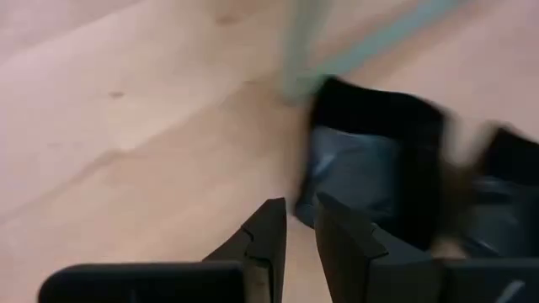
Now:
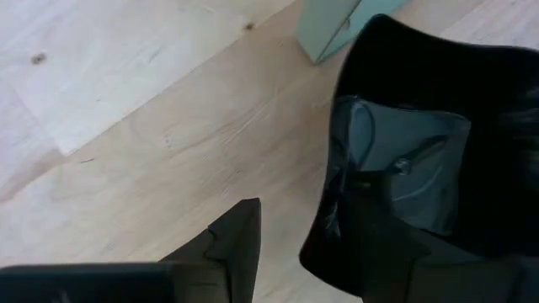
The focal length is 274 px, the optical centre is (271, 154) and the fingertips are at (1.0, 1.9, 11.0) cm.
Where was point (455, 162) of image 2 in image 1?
[388, 170]
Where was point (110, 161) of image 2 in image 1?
[155, 157]
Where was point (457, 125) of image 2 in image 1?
[387, 145]
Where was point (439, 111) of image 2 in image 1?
[374, 135]
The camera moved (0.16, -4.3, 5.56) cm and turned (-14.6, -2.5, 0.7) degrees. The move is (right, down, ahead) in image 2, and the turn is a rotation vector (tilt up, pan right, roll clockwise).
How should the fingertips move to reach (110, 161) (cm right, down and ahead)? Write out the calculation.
Match in image 1: (155, 157)
Lens distortion: small
With the camera's turn undone = (155, 157) rotated by (14.6, 2.5, -0.7) degrees = (165, 88)
Disparity in y = 88 - 161 = -73 px
Pixels from centre = 88 - 154 = -66 px
Depth = (focal length · move down - pixels from centre · move ahead) / disparity = (274 · (-4.3) - (-66) · 5.56) / (-73) = (-1178.2 - (-366.96)) / (-73) = -811.24 / (-73) = 11.1 cm
Right of the camera = (x - centre x) · depth / focal length = (110 - 271) · 11.1 / 274 = -6.5 cm
Down from the camera = (y - centre y) · depth / focal length = (161 - 154) · 11.1 / 274 = 0.3 cm
From the fingertips = (right, down, depth) - fingertips = (-6.5, 0.3, 11.1) - (1.0, 1.9, 11.0) = (-7.5, -1.6, 0.1) cm
If I closed now, would that point be between the fingertips? no
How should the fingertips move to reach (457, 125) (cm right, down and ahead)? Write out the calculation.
Match in image 1: (387, 145)
Lens distortion: small
With the camera's turn undone = (387, 145) rotated by (14.6, 2.5, -0.7) degrees = (406, 70)
Disparity in y = 70 - 125 = -55 px
Pixels from centre = 70 - 154 = -84 px
Depth = (focal length · move down - pixels from centre · move ahead) / disparity = (274 · (-4.3) - (-84) · 5.56) / (-55) = (-1178.2 - (-467.04)) / (-55) = -711.16 / (-55) = 12.9 cm
Right of the camera = (x - centre x) · depth / focal length = (457 - 271) · 12.9 / 274 = 8.8 cm
Down from the camera = (y - centre y) · depth / focal length = (125 - 154) · 12.9 / 274 = -1.4 cm
From the fingertips = (right, down, depth) - fingertips = (8.8, -1.4, 12.9) - (1.0, 1.9, 11.0) = (7.8, -3.3, 1.9) cm
If I closed now, would that point be between the fingertips? no
